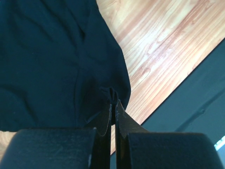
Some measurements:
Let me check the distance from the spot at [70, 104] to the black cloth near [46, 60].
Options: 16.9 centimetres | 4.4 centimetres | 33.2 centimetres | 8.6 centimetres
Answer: 8.6 centimetres
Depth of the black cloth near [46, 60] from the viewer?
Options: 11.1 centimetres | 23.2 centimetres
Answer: 23.2 centimetres
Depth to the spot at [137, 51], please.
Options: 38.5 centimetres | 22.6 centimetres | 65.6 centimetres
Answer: 22.6 centimetres
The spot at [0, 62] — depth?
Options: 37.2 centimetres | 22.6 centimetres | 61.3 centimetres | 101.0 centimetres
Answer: 22.6 centimetres
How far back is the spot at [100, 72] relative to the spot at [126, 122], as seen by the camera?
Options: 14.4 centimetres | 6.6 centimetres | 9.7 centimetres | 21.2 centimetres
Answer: 14.4 centimetres
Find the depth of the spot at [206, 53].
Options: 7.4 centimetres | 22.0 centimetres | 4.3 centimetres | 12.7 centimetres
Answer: 22.0 centimetres
